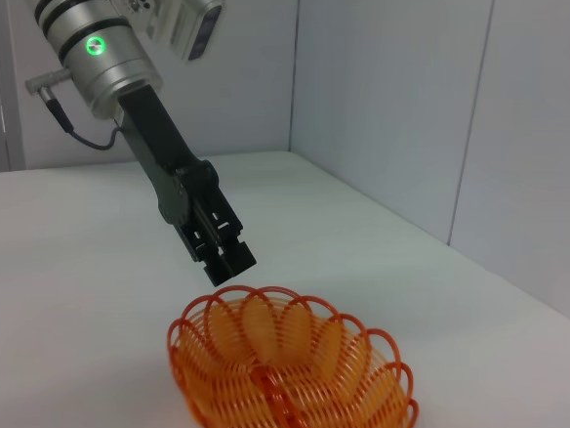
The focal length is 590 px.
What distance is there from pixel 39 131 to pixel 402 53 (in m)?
0.480

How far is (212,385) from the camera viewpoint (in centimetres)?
37.6

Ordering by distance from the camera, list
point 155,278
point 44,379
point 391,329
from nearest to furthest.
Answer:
point 44,379, point 391,329, point 155,278

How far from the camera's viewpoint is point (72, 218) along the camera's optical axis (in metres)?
0.655

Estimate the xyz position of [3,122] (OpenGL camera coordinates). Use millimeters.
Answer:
(-488, 158, -1036)

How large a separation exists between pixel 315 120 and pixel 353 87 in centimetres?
11.7

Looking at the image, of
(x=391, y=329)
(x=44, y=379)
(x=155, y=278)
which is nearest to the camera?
(x=44, y=379)

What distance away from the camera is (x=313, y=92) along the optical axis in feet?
2.830

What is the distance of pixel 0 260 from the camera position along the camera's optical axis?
553mm

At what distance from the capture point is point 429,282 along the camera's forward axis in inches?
21.85

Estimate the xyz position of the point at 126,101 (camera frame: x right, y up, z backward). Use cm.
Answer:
(-9.1, 6.5, -34.1)

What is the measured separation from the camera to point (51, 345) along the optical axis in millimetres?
432

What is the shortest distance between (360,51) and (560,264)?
367 millimetres

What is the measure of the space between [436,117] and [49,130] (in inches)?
19.89

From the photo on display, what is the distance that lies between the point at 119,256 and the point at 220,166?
1.046 feet

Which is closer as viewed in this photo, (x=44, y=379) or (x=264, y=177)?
(x=44, y=379)

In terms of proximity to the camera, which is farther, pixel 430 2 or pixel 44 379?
pixel 430 2

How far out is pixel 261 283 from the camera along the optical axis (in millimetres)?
536

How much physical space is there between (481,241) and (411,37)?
0.234 metres

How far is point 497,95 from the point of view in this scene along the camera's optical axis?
0.542 metres

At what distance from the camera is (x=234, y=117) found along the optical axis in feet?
2.940

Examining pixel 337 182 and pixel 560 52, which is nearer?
pixel 560 52

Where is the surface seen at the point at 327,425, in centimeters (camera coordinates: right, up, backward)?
(2.5, -12.3, -34.8)
